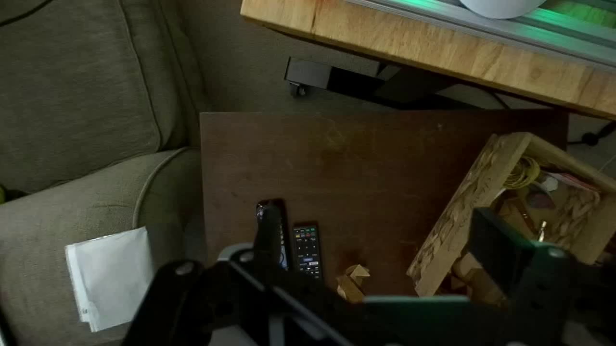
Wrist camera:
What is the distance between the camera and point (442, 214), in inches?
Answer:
25.8
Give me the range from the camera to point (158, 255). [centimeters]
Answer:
59.0
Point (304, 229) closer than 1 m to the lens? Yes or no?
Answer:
yes
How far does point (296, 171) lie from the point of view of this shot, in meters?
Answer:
0.657
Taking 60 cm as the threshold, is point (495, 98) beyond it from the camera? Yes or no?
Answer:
yes
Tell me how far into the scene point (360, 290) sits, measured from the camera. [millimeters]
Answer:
609
